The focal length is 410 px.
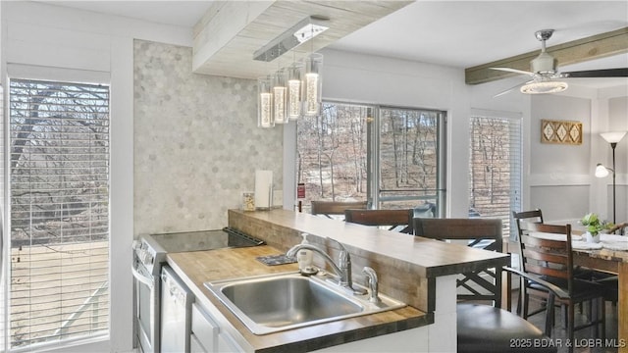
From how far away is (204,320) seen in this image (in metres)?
1.60

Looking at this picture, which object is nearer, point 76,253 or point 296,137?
point 76,253

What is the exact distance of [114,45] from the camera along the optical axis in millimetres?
2871

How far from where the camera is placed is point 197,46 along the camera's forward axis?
299 cm

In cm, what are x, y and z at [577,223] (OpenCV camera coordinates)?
(345, 61, 536)

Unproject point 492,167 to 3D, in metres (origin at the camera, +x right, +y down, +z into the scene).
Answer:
(2.06, -0.11, 4.73)

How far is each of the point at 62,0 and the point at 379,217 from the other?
2.53m

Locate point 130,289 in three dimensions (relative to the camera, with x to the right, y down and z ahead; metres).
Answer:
(-1.32, 0.82, 2.96)

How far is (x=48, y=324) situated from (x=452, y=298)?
2651 millimetres

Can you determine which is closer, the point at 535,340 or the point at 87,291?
the point at 535,340

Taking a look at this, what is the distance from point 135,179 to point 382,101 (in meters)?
2.34

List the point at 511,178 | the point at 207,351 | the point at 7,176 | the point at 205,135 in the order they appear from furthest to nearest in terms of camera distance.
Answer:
the point at 511,178, the point at 205,135, the point at 7,176, the point at 207,351

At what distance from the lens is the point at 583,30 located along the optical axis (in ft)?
10.6

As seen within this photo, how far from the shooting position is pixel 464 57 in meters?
4.02

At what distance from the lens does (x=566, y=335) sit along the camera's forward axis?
3.35 m

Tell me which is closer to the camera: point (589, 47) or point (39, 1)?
point (39, 1)

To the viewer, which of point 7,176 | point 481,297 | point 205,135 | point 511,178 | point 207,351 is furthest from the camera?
point 511,178

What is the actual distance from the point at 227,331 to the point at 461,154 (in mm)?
3702

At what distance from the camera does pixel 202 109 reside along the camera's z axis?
317 cm

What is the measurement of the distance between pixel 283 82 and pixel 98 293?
202 centimetres

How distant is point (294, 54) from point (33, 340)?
2542 millimetres

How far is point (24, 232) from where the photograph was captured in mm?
2650

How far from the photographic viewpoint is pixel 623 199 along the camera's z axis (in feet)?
17.9
